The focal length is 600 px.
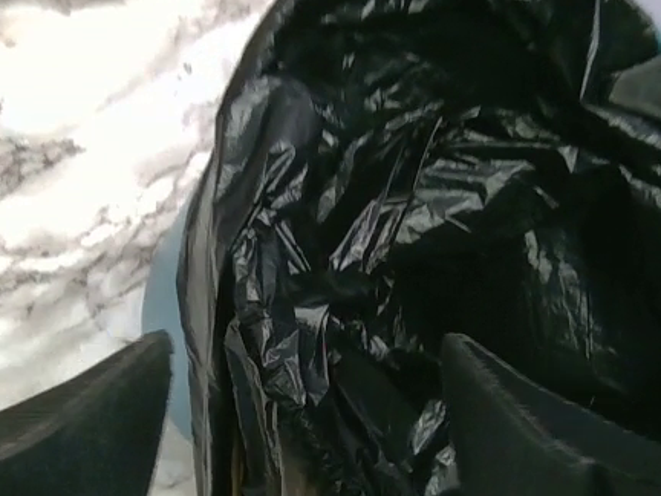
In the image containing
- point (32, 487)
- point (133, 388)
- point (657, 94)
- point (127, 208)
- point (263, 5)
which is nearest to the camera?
point (32, 487)

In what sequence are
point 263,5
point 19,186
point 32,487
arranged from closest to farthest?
point 32,487 → point 19,186 → point 263,5

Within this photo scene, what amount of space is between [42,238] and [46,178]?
0.041 m

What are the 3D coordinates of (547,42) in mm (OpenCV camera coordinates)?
(87, -83, 243)

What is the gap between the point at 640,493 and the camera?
51 millimetres

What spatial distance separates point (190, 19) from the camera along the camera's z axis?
47.3cm

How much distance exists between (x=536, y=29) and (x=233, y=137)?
142mm

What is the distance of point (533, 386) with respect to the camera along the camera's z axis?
4.16 inches

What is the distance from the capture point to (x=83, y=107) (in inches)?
16.39

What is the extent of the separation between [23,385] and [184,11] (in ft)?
0.979

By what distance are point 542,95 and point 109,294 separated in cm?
28.9

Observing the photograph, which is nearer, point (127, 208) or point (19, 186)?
point (19, 186)

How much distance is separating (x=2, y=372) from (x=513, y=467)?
351mm

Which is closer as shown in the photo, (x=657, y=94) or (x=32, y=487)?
(x=32, y=487)

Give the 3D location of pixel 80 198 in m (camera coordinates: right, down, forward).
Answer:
(-0.167, -0.033, 0.400)

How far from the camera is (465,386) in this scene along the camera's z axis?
116 mm

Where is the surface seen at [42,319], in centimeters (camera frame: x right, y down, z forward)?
(-18.0, 4.4, 37.1)

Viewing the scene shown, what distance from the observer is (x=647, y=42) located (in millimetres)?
246

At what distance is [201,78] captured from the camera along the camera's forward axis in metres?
0.464

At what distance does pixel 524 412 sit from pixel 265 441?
91mm

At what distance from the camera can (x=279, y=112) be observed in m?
0.187

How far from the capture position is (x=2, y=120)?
39.0cm

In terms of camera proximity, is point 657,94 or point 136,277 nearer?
point 657,94
